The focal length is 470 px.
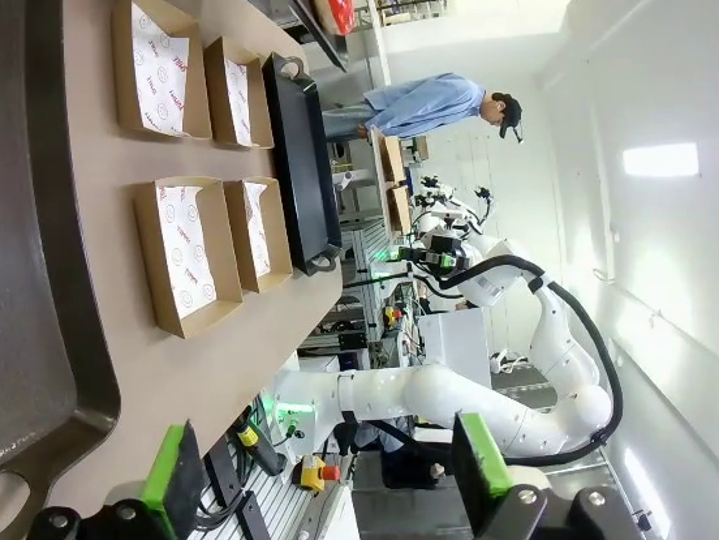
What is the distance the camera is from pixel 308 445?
1.000 metres

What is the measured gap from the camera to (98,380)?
29.3cm

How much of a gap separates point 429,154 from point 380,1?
64.25 inches

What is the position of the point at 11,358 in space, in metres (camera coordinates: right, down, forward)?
(-0.214, 0.054, 0.232)

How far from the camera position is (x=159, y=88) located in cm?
43.3

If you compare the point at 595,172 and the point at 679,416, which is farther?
the point at 595,172

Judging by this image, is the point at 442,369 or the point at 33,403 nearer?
the point at 33,403

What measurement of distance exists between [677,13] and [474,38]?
2130 mm

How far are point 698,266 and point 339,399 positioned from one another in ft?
8.245

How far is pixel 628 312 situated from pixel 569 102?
2068mm

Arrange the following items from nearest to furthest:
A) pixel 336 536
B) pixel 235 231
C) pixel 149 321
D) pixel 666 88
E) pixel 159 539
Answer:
pixel 159 539, pixel 149 321, pixel 235 231, pixel 336 536, pixel 666 88

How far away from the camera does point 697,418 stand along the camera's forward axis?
231.1 cm

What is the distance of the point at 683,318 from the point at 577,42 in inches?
101.36

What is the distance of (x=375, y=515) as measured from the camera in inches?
153.84

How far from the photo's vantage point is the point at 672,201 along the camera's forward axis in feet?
8.442

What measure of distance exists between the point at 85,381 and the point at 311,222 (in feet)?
2.128

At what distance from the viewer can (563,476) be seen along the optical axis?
3.728 m

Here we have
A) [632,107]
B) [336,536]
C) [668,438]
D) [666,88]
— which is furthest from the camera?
[632,107]

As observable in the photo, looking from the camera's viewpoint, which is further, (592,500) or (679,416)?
(679,416)

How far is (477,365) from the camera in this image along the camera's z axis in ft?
8.927

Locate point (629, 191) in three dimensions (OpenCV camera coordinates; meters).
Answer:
(2.070, -0.601, 3.173)

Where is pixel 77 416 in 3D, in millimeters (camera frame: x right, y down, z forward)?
(-195, 102, 277)

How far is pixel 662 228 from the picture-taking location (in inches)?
108.66
